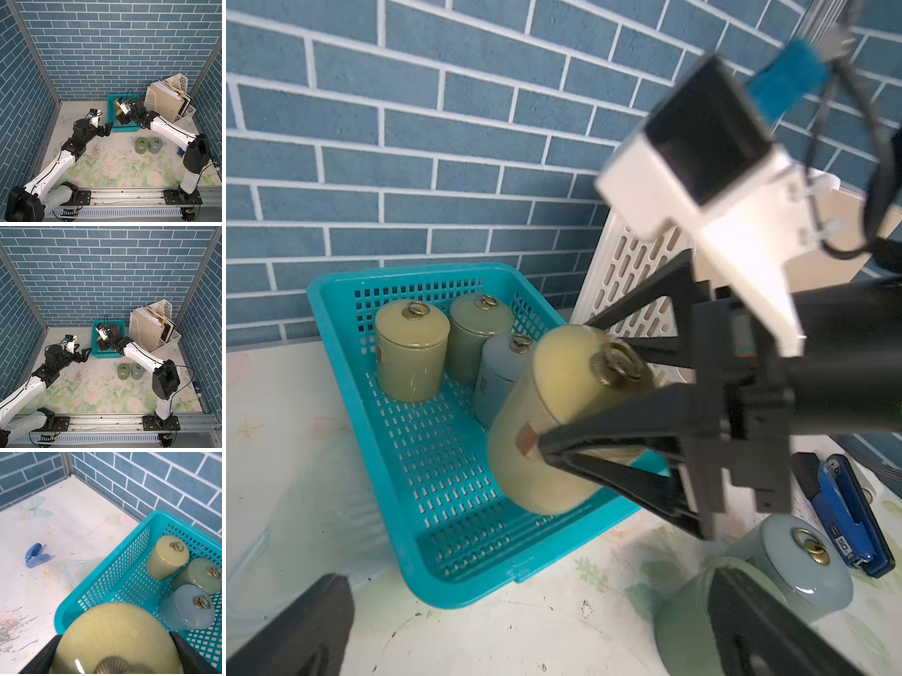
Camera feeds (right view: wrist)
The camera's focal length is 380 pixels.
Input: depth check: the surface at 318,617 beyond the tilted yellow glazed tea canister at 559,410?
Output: no
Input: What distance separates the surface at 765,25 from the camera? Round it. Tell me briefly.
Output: 61 centimeters.
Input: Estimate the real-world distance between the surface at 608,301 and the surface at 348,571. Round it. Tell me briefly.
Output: About 37 centimeters, straight-line.
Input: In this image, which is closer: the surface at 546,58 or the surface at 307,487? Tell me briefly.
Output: The surface at 307,487 is nearer.
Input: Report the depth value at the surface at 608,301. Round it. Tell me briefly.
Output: Estimated at 48 centimeters.
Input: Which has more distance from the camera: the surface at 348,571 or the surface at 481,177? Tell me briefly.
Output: The surface at 481,177, it's more distant.
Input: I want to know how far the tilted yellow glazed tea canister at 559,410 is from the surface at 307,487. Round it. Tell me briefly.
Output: Close to 31 centimeters.
